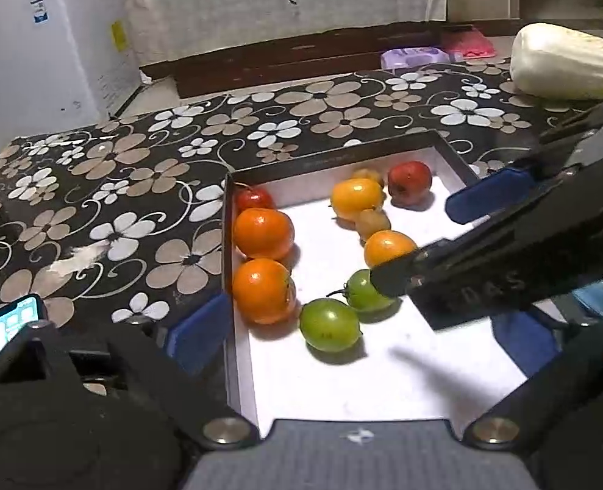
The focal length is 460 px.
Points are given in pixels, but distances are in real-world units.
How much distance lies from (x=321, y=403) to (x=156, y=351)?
0.530 feet

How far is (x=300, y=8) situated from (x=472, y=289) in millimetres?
1740

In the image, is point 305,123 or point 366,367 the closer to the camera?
point 366,367

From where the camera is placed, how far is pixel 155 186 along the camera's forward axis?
17.41 inches

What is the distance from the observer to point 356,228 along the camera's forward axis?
0.313 m

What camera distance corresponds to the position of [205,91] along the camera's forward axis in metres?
1.877

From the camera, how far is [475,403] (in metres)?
0.212

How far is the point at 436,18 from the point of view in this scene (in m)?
1.598

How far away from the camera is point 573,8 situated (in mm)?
2315

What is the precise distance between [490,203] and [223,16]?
1724mm

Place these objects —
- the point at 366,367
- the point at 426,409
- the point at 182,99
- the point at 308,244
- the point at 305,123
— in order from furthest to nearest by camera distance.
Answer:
the point at 182,99, the point at 305,123, the point at 308,244, the point at 366,367, the point at 426,409

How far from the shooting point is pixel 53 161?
21.39 inches

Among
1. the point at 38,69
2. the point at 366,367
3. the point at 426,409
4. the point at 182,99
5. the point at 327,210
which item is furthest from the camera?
the point at 182,99

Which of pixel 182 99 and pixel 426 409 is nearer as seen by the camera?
pixel 426 409

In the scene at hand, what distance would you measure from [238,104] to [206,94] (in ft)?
4.704

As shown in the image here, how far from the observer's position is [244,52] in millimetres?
1743

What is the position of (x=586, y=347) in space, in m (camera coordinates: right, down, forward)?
(0.057, 0.023, 0.078)

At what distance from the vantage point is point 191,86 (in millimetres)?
1868

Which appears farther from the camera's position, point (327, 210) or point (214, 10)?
point (214, 10)

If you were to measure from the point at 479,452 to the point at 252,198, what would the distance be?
0.300m

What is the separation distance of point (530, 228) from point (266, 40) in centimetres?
179.2

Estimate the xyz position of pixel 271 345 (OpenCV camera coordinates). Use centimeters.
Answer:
(-1.9, 6.0, 27.0)

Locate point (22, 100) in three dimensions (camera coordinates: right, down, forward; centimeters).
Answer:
(-123.1, -56.7, 163.3)
